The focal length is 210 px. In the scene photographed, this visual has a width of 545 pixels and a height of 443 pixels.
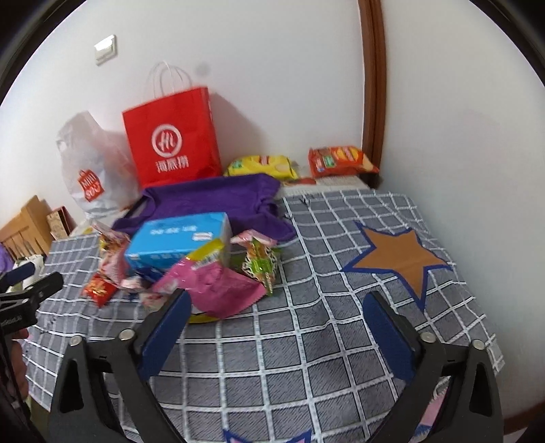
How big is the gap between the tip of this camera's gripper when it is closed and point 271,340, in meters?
0.105

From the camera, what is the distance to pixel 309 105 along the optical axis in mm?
524

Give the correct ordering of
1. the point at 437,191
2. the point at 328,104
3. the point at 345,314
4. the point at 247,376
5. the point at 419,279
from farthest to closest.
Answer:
the point at 328,104 → the point at 437,191 → the point at 419,279 → the point at 345,314 → the point at 247,376

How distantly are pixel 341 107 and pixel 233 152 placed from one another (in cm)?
35.7

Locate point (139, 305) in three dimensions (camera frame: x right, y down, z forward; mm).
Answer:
(-196, 104, 241)

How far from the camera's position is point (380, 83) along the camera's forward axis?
0.438 meters

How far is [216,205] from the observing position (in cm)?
44.4

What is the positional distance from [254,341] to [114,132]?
704 millimetres

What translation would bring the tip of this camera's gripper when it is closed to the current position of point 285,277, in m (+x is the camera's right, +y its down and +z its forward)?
(0.010, 0.024, 0.148)

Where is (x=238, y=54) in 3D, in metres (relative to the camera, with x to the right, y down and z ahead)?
(-0.103, -0.475, 0.406)

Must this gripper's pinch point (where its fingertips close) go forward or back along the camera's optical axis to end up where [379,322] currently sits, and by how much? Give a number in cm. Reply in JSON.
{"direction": "back", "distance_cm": 4.5}

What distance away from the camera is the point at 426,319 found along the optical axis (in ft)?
0.637

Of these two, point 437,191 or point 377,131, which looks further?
point 377,131

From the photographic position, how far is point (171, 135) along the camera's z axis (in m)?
0.431

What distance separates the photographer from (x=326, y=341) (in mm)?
190

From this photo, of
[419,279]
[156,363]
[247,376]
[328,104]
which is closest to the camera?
[156,363]

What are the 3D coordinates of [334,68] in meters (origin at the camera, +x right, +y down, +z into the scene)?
(0.165, -0.471, 0.451)

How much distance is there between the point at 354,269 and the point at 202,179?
41.4cm

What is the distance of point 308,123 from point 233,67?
275 mm

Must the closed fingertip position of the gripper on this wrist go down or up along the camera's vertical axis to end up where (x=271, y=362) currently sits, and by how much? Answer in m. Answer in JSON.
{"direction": "down", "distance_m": 0.094}

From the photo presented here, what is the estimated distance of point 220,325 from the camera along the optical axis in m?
0.215

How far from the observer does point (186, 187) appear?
0.497 m

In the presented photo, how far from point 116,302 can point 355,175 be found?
0.632 m

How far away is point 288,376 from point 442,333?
0.625 feet

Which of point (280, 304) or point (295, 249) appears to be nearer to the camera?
point (280, 304)

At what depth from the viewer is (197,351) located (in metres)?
0.189

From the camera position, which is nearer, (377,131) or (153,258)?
(153,258)
